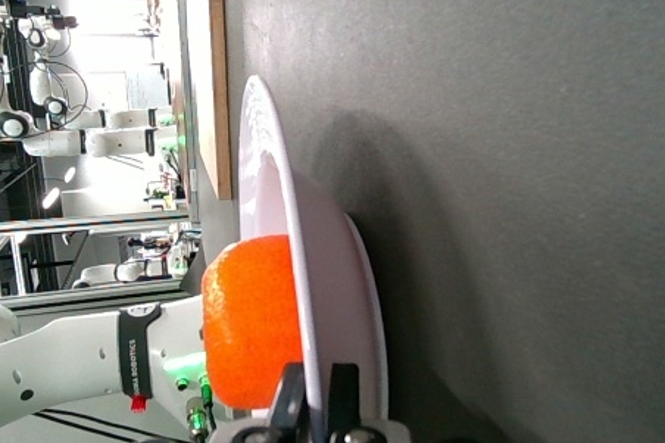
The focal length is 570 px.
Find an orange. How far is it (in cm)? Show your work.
Pixel: (249, 298)
Edges: (242, 242), (259, 407)
Apparent size = √((259 - 242)² + (407 - 242)²) = 166 px
True size ≈ 5.9 cm
Depth = focal length × true size / apparent size = 570 × 5.9 / 166 = 20.3 cm
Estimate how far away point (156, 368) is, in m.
0.73
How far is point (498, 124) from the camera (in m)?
0.13
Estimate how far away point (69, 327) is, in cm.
72.7
